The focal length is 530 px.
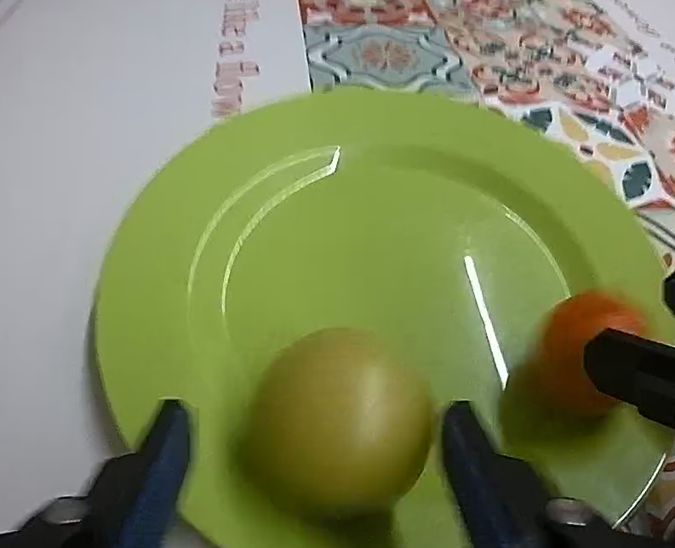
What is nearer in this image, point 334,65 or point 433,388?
point 433,388

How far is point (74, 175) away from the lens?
235 millimetres

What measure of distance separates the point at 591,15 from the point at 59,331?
1.570 ft

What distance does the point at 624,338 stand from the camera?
129mm

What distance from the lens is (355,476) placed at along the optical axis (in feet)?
0.380

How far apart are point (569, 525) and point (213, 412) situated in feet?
0.370

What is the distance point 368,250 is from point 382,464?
0.104 m

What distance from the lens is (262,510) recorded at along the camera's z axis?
0.133 meters

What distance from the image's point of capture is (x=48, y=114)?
26.7 centimetres

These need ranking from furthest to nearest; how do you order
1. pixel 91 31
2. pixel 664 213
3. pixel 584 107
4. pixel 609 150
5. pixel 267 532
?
pixel 91 31, pixel 584 107, pixel 609 150, pixel 664 213, pixel 267 532

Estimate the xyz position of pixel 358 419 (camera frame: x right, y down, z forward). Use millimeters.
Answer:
(5, 34, 118)

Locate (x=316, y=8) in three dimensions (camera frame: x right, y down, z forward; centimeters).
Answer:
(-1.4, -19.5, 35.1)

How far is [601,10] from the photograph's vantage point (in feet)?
1.347

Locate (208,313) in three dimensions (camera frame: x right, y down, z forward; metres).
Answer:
(-0.045, 0.014, 0.181)

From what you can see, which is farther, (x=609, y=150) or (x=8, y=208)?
(x=609, y=150)

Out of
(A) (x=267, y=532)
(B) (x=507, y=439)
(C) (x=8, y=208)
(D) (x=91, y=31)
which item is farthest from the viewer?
(D) (x=91, y=31)

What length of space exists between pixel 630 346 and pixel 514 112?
19.7 cm

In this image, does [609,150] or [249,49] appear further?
[249,49]

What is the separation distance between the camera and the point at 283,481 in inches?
4.78

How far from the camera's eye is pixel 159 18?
0.341 meters

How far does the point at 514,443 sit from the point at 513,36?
307 millimetres

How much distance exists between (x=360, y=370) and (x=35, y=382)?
127mm

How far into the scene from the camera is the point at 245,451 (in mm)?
147
